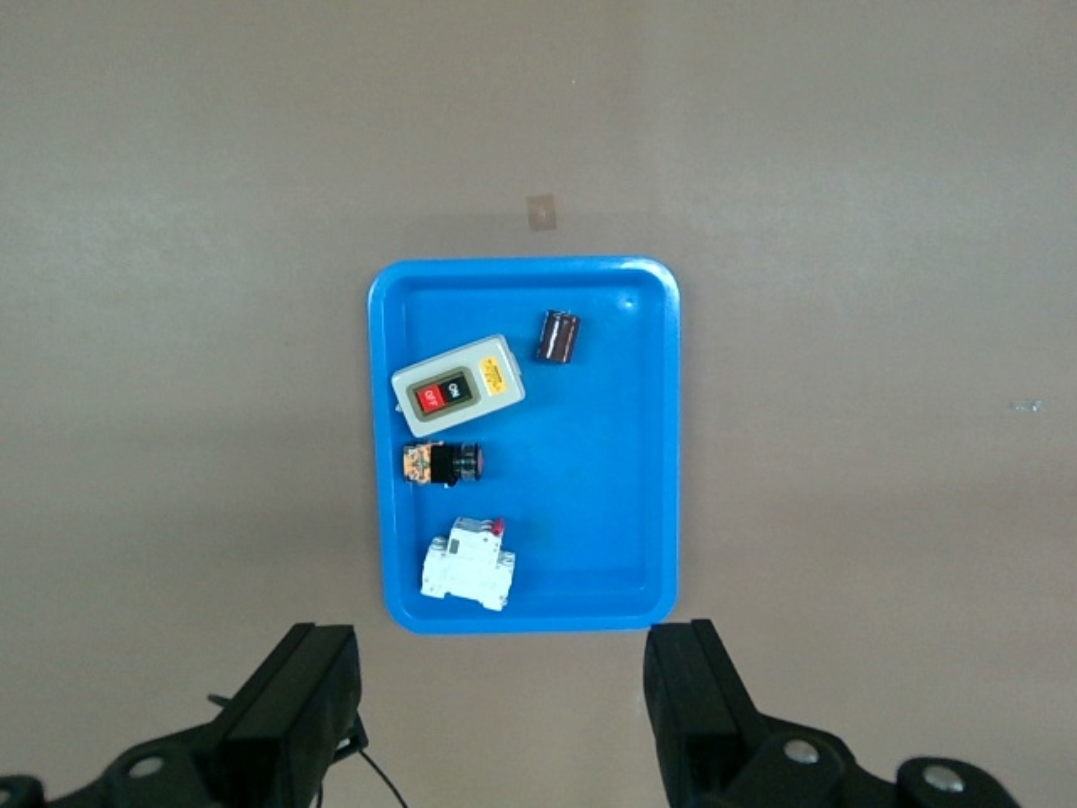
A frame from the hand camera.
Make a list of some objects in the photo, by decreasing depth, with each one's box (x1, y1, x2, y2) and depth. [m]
- blue plastic tray: [369, 258, 680, 633]; 0.600 m
- white circuit breaker: [421, 517, 515, 611]; 0.572 m
- dark cylindrical capacitor: [431, 443, 483, 486]; 0.568 m
- dark cylindrical capacitor: [537, 310, 581, 364]; 0.558 m

